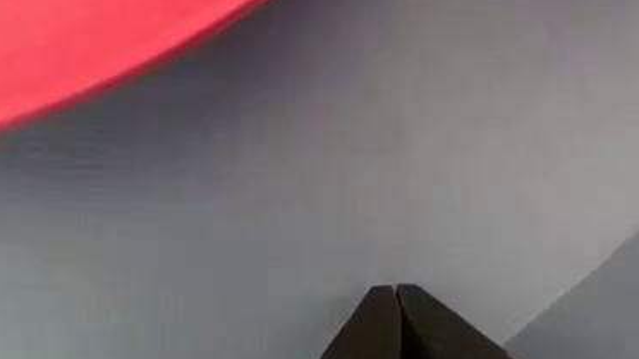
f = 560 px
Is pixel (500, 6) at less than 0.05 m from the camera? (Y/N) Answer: N
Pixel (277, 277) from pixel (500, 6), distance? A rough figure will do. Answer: 0.07 m
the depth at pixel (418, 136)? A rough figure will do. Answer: 0.11 m
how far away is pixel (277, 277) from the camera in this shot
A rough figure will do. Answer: 0.11 m
